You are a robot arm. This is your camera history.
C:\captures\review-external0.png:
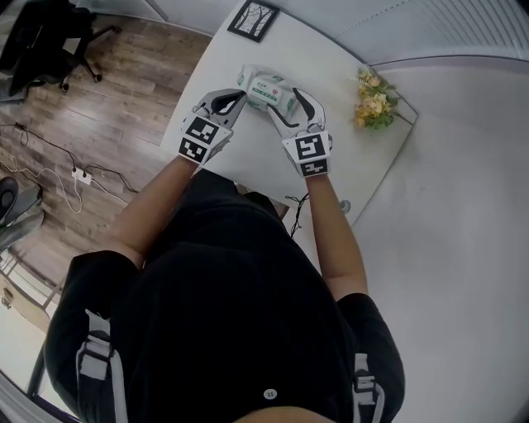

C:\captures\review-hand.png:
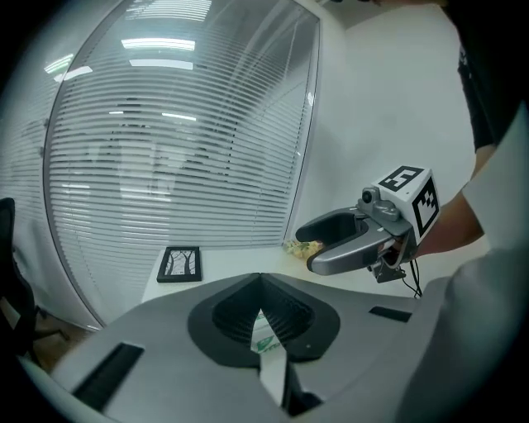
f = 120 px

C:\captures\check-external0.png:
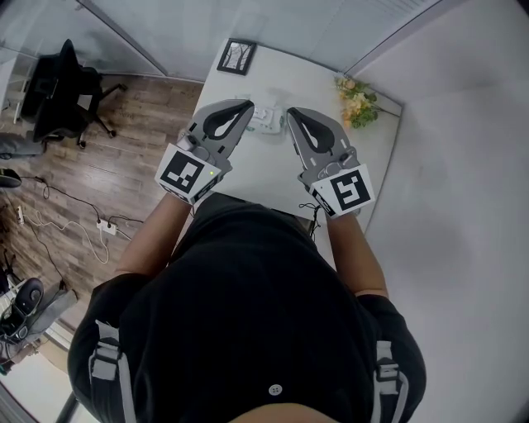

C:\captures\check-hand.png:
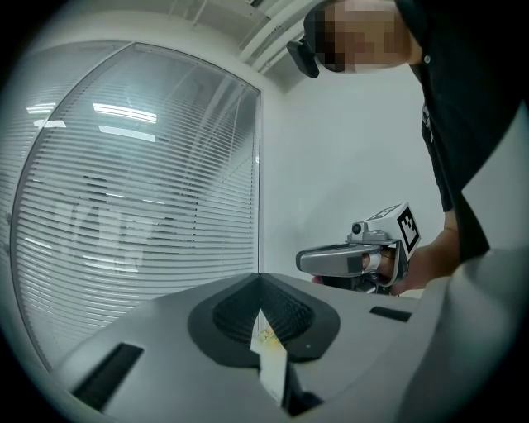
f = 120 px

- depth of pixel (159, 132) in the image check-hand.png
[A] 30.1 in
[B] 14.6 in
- [B] 14.6 in
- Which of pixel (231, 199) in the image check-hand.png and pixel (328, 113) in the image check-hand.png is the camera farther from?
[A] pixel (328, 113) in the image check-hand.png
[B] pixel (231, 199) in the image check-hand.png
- [A] pixel (328, 113) in the image check-hand.png
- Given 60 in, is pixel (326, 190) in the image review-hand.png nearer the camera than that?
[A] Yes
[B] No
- [A] Yes
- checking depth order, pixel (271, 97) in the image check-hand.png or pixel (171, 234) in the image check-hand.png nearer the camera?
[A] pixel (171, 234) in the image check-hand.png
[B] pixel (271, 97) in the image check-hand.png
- [A] pixel (171, 234) in the image check-hand.png
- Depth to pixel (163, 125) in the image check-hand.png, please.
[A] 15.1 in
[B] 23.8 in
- [A] 15.1 in
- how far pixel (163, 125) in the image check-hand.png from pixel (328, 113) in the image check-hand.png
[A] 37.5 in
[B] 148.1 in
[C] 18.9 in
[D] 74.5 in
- [A] 37.5 in
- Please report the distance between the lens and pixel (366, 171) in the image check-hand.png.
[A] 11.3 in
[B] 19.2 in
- [B] 19.2 in
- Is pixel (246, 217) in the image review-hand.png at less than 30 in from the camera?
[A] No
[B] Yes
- [B] Yes
